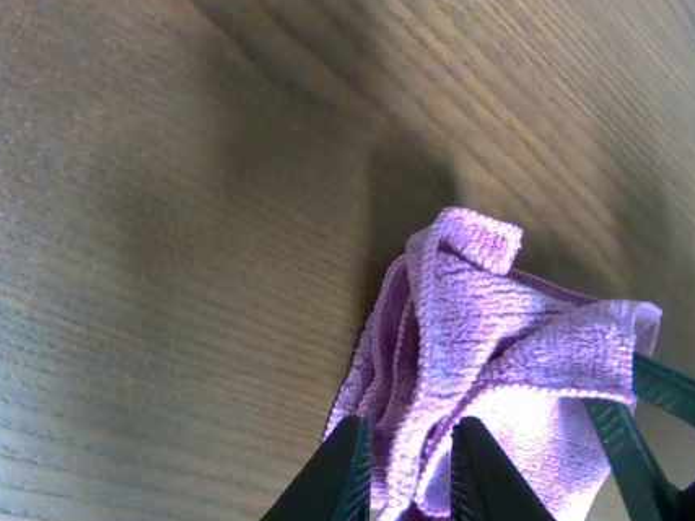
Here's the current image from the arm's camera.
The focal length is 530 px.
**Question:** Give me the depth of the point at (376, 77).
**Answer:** Estimated at 0.219 m.

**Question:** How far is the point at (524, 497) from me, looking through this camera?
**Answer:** About 0.063 m from the camera.

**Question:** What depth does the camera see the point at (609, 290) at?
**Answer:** About 0.297 m from the camera.

